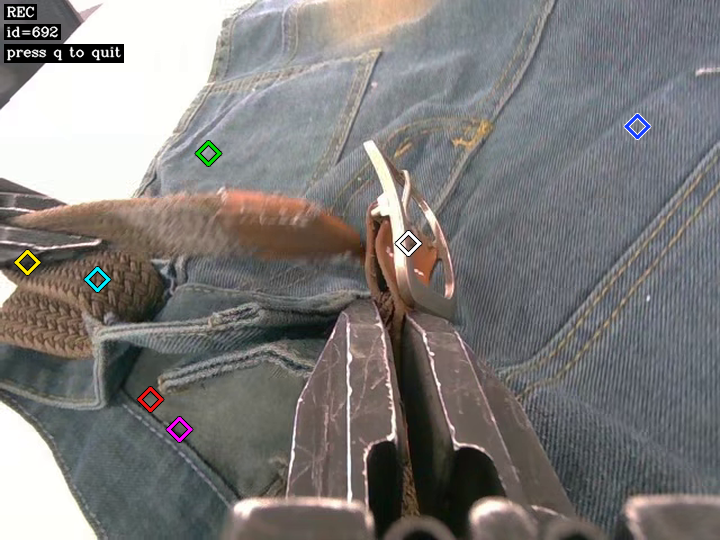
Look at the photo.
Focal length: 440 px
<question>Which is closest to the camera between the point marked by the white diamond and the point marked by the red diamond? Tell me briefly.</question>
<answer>Closer: the point marked by the white diamond</answer>
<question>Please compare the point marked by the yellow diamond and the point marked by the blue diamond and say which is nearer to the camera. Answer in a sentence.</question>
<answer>It's the point marked by the blue diamond.</answer>
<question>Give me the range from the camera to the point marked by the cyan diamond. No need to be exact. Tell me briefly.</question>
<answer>Around 186 millimetres.</answer>
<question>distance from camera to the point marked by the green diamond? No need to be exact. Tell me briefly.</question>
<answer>Depth: 281 millimetres.</answer>
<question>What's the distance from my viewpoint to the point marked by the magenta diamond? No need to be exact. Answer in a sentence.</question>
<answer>That's 174 millimetres.</answer>
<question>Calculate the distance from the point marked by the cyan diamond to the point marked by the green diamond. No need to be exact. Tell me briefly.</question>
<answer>Roughly 123 millimetres.</answer>
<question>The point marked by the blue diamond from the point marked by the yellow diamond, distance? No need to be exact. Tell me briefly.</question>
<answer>Close to 247 millimetres.</answer>
